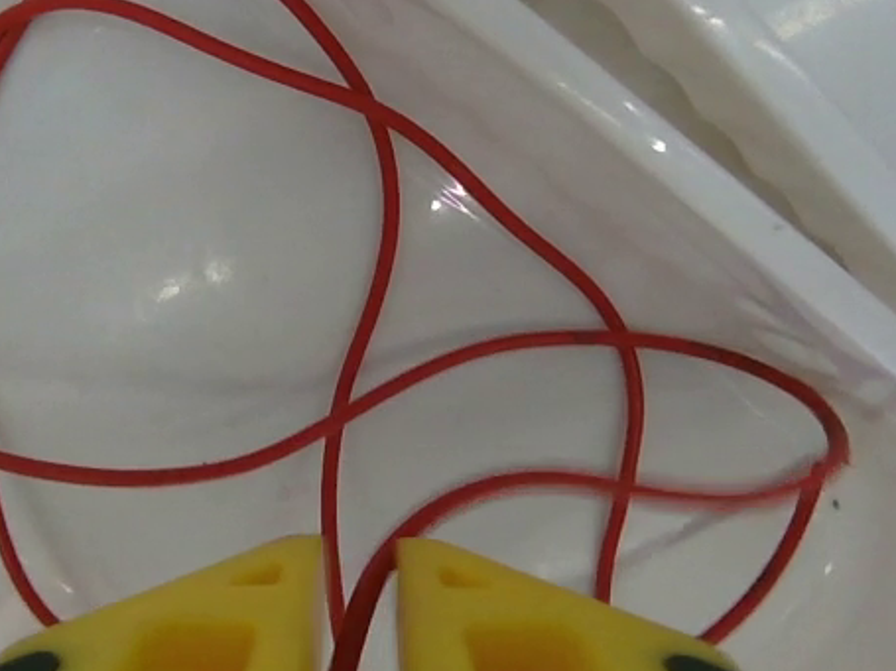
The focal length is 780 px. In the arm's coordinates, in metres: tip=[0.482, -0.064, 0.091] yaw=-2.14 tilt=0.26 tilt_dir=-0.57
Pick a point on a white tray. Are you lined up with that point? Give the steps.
White tray: at (174, 290)
Going straight down, the gripper lands at: (361, 395)
Offset right in the picture ≈ -0.039 m
Offset up in the picture ≈ 0.022 m
Picture right, in the arm's axes = (cos(yaw), sin(yaw)) = (cos(-2.14), sin(-2.14)) = (-0.539, -0.842)
Picture up, in the arm's axes = (-sin(yaw), cos(yaw)) = (0.842, -0.539)
Move = offset right · picture right + offset up · picture up = -0.039 · (-0.539, -0.842) + 0.022 · (0.842, -0.539) = (0.040, 0.021) m
Goal = tip + move = (0.482, -0.064) + (0.040, 0.021) = (0.522, -0.043) m
Distance to move = √(0.040² + 0.021²) = 0.045 m
Lined up (within 0.02 m)? 0.045 ≥ 0.02, so no
